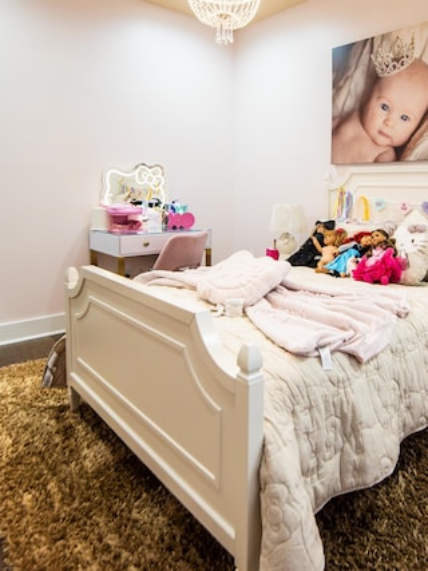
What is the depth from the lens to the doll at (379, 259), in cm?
269.9
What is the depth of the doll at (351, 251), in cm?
296.5
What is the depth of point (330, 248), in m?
3.230
